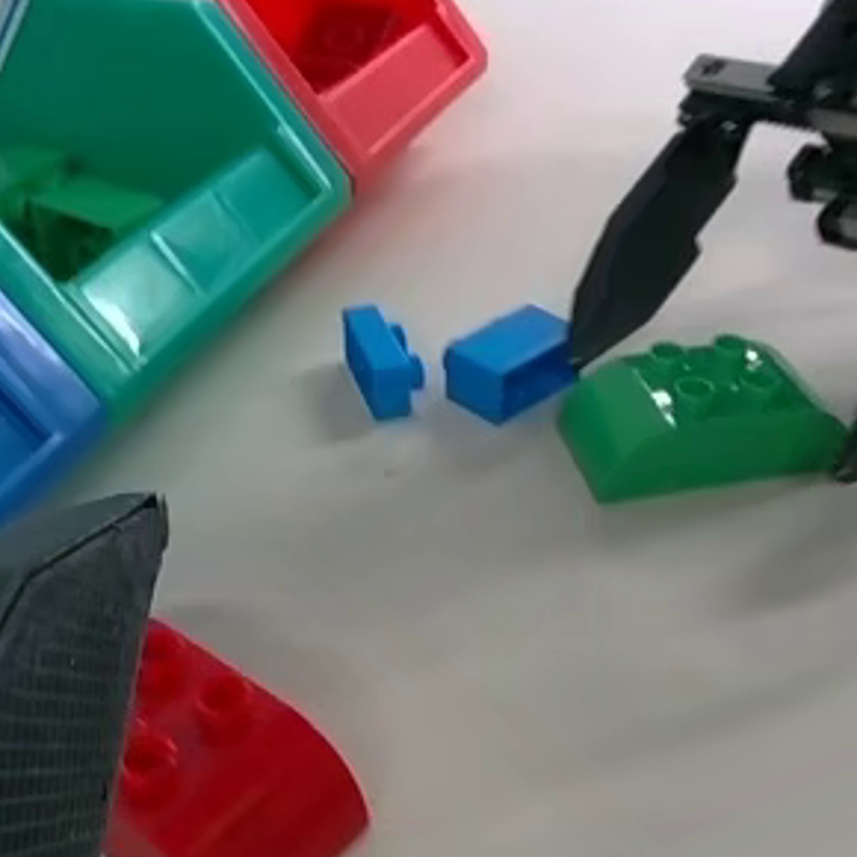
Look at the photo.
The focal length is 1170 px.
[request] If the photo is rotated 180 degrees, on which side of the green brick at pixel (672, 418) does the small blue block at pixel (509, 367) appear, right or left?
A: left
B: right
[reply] B: right
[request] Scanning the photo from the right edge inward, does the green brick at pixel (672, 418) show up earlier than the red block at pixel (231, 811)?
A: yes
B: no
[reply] A: yes
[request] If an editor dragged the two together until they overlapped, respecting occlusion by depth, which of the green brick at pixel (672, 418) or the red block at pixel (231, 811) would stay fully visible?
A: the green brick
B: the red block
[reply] B: the red block
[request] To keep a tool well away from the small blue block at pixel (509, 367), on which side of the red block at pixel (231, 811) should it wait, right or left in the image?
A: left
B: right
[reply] A: left
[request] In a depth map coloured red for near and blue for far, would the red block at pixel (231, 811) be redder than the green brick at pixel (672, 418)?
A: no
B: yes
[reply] B: yes
